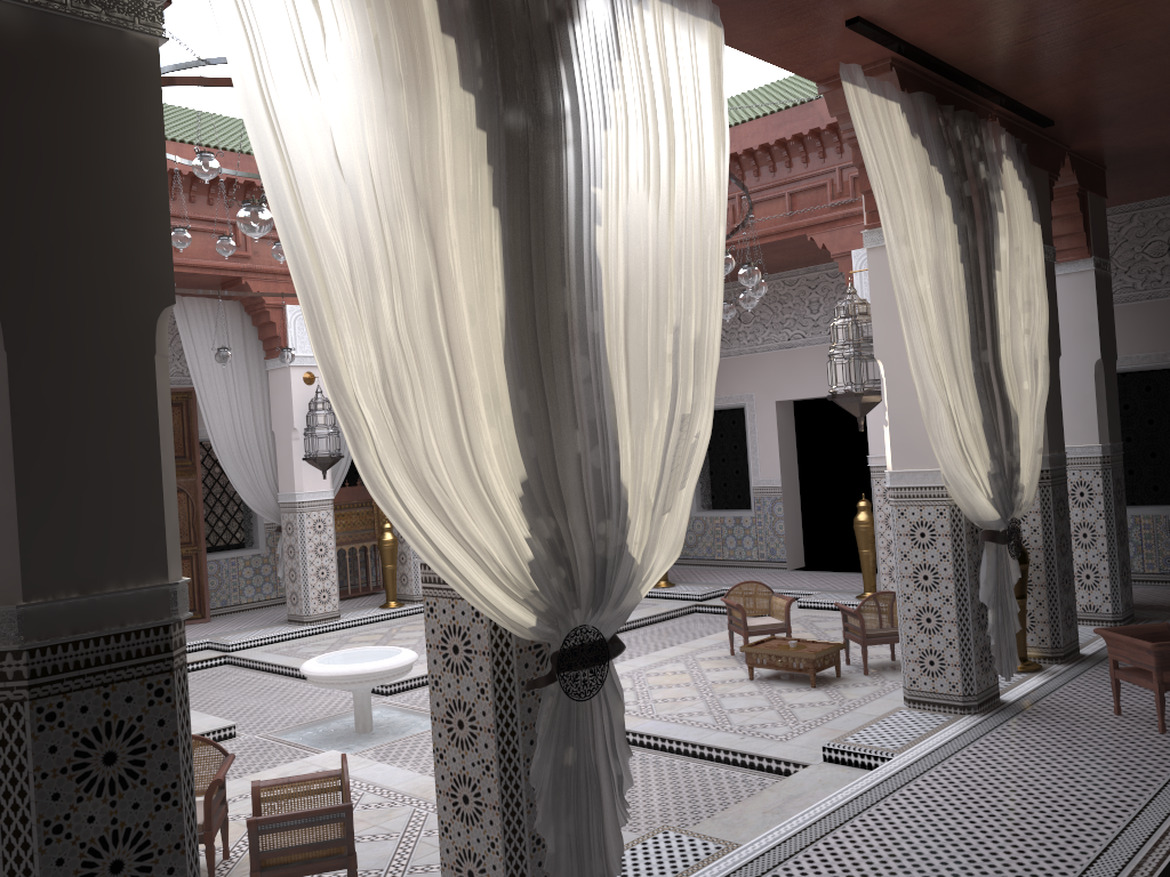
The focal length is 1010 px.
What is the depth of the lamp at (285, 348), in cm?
504.1
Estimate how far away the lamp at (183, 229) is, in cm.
391.7
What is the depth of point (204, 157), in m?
2.97
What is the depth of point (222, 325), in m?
4.81
